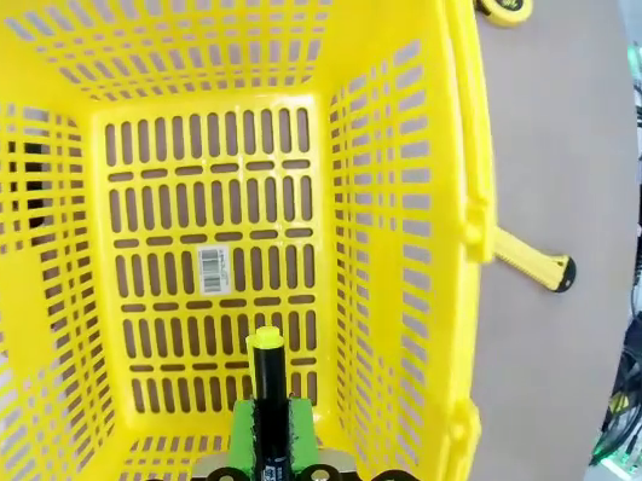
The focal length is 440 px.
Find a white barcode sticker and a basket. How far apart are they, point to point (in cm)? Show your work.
White barcode sticker: at (213, 256), depth ≈ 34.1 cm
Basket: at (140, 181), depth ≈ 32.8 cm
Difference across the image ≈ 8.2 cm
Depth difference = 34.1 - 32.8 = 1.3 cm
Distance = √(difference across the image² + depth difference²) = √(8.2² + 1.3²) = 8.3 cm
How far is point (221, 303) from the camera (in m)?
0.351
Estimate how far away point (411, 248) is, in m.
0.202
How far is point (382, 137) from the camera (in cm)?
21.9
